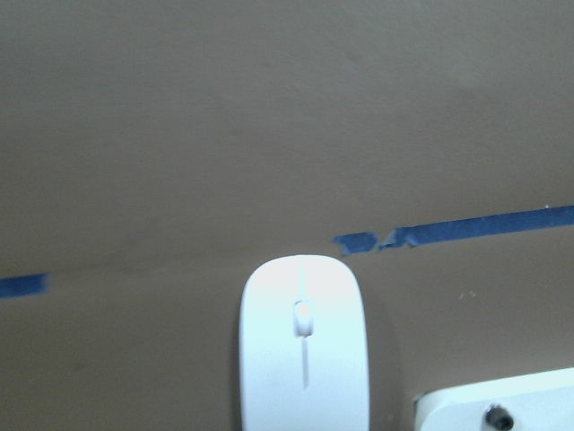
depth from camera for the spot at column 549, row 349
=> 8.5 inches
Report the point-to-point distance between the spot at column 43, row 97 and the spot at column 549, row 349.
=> 11.2 inches
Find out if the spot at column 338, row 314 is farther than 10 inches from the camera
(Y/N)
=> N
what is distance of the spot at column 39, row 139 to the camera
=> 7.9 inches
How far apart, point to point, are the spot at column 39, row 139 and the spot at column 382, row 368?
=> 8.0 inches
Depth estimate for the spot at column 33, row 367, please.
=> 8.2 inches
